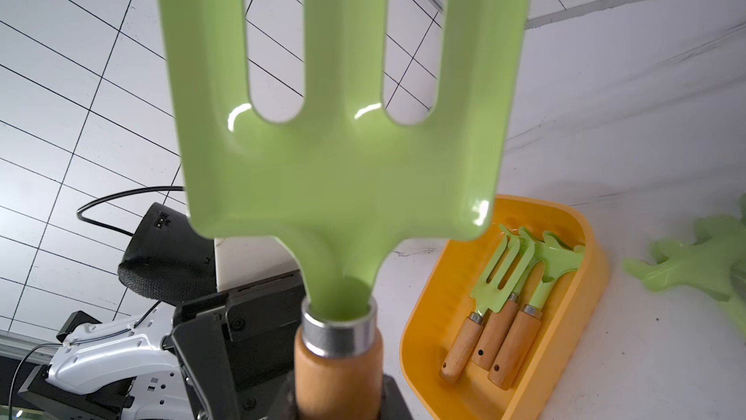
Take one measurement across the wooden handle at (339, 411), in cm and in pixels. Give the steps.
Actual span: about 1.9 cm
Edges: (298, 410), (378, 412)
Apparent span = sqrt((378 - 298)^2 + (412 - 410)^2) = 80 px
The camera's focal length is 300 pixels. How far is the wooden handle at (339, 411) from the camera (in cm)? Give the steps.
Distance = focal length * actual span / apparent span = 300 * 1.9 / 80 = 7.1 cm
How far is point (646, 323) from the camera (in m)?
0.265
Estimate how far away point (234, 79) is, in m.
0.062
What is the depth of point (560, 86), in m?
0.447
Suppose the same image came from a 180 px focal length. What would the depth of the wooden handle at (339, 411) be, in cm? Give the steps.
Distance = focal length * actual span / apparent span = 180 * 1.9 / 80 = 4.3 cm
